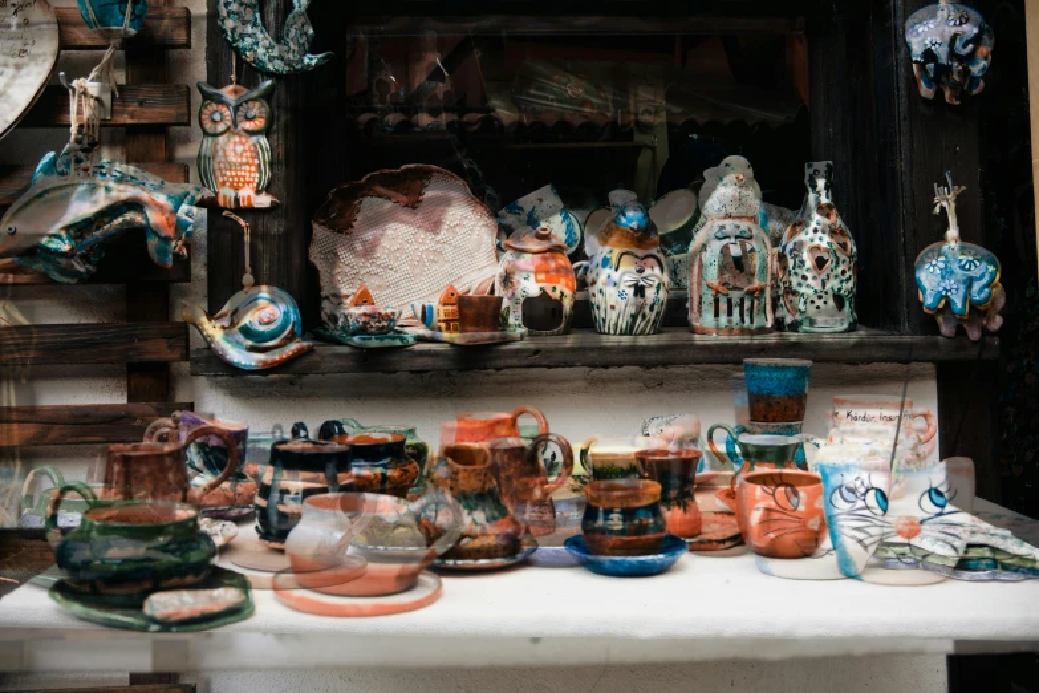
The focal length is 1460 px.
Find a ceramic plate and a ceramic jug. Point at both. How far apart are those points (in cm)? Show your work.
Ceramic plate: at (137, 615), depth ≈ 111.2 cm
Ceramic jug: at (130, 546), depth ≈ 112.6 cm
Offset in the image plane ≈ 5.1 cm
Depth offset = 112.6 − 111.2 = 1.4 cm
Straight-line distance = √(offset in the image plane² + depth offset²) = √(5.1² + 1.4²) = 5.3 cm
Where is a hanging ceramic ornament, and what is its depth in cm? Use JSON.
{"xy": [958, 276], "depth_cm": 149.2}
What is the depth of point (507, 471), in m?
1.259
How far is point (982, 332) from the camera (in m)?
1.516
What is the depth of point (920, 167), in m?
1.529
